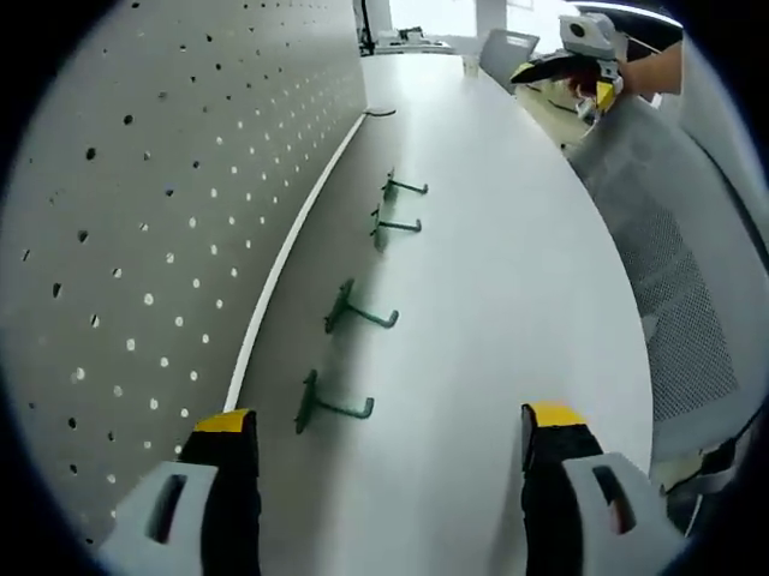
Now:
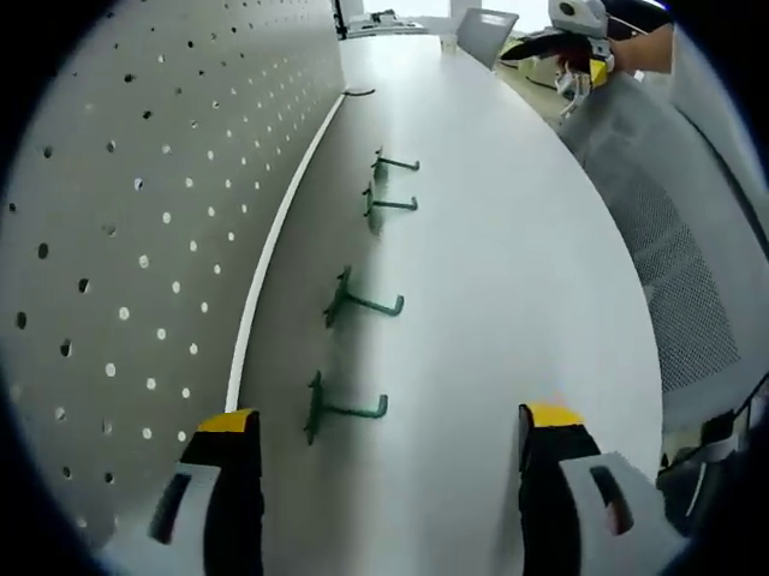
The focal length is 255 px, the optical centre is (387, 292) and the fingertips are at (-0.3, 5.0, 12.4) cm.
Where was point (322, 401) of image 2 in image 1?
[314, 396]
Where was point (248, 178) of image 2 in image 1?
[266, 192]
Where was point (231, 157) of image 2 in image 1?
[252, 172]
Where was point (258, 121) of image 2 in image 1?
[279, 140]
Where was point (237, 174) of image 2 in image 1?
[256, 188]
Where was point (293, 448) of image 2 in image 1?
[283, 435]
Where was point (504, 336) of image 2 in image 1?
[492, 353]
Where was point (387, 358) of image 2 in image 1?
[378, 365]
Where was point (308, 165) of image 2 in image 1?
[323, 185]
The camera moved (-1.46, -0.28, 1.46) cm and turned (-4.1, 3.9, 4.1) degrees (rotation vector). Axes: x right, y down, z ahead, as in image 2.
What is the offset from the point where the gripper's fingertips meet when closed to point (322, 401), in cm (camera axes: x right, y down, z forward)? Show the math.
In image 1: (314, 396)
Lens distortion: small
With the camera's turn undone = (314, 396) rotated by (4.1, -3.9, -4.1) degrees = (304, 383)
Parallax in x = 304 - 322 = -18 px
Pixels from centre = 304 - 387 = -83 px
Depth = (focal length × move right - pixels from centre × move ahead) / parallax = (255 × (-1.46) - (-83) × 1.46) / (-18) = (-372.3 - (-121.18)) / (-18) = -251.12 / (-18) = 14.0 cm
Right of the camera ≈ -3.9 cm
Down from the camera ≈ 6.5 cm
From the fingertips = (right, down, depth) - fingertips = (-3.9, 6.5, 14.0) - (-0.3, 5.0, 12.4) = (-3.6, 1.5, 1.6) cm
Between the fingers? maybe
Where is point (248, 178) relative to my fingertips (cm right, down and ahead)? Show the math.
In image 1: (266, 192)
Lens distortion: too large to triangulate
Depth by eye ≈ 15.4 cm
Right of the camera ≈ -10.3 cm
Down from the camera ≈ -8.5 cm
From the fingertips = (right, down, depth) - fingertips = (-10.3, -8.5, 15.4) - (-0.3, 5.0, 12.4) = (-10.0, -13.5, 3.0) cm
Between the fingers? no
